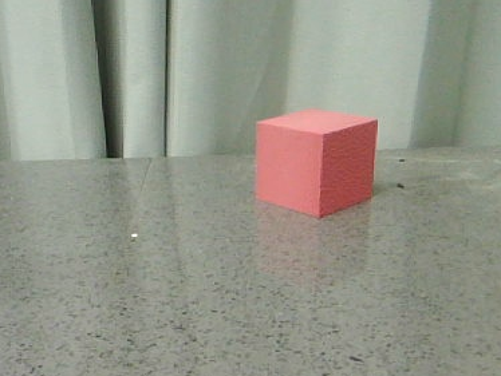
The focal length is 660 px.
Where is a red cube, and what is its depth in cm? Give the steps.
Position in the image: (314, 153)
Endpoints: (256, 157), (373, 168)
Size in pixels = sqrt((373 - 256)^2 + (168 - 157)^2) = 118 px
Actual size: about 8.5 cm
Distance from the camera = focal length * actual size / size in pixels = 660 * 8.5 / 118 = 47.5 cm
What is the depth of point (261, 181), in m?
0.496
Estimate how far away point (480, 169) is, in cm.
55.0
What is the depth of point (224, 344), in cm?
31.3
